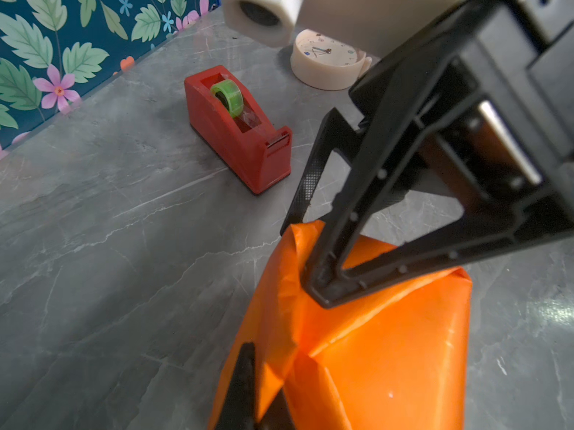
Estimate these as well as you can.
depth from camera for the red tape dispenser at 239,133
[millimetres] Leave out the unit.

275

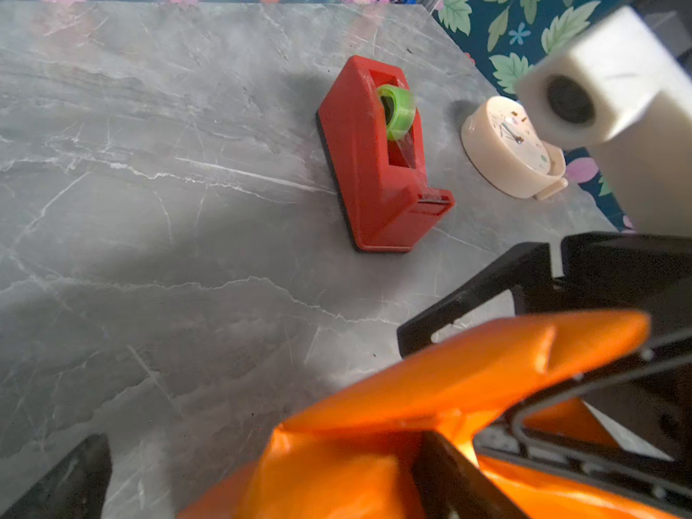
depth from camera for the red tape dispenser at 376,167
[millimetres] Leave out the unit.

289

